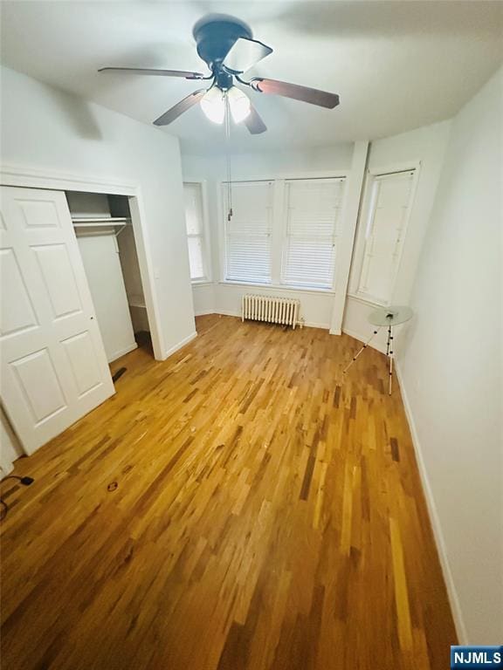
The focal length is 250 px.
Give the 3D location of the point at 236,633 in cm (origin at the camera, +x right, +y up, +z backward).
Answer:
(-7, -142, -117)

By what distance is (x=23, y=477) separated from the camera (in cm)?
186

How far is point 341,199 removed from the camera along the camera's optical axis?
145 inches

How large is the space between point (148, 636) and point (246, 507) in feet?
2.40

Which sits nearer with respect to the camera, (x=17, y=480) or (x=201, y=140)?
(x=17, y=480)

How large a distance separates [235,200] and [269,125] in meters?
1.70

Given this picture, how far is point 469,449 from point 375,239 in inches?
118

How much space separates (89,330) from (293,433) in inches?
86.8

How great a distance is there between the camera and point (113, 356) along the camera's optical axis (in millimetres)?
3393

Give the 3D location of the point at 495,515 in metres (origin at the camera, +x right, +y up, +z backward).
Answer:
(1.08, -0.80, -1.09)

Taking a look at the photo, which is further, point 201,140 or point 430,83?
point 201,140

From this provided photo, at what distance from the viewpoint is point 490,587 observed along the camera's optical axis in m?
1.06

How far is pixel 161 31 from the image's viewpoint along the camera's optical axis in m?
1.34

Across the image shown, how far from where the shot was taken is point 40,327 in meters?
2.00

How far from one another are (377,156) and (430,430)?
335 cm

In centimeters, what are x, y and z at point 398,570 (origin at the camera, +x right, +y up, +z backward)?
(83, -133, -139)

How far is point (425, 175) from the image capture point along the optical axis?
9.05ft

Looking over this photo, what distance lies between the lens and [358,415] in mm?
2467

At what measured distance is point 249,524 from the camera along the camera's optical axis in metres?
1.59

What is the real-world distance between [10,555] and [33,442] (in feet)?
2.72

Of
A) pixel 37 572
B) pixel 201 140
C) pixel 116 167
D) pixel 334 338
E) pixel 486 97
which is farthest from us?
pixel 334 338

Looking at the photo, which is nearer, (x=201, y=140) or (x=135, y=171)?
(x=135, y=171)

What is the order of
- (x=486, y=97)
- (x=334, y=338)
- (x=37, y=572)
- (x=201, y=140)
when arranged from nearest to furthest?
1. (x=37, y=572)
2. (x=486, y=97)
3. (x=201, y=140)
4. (x=334, y=338)
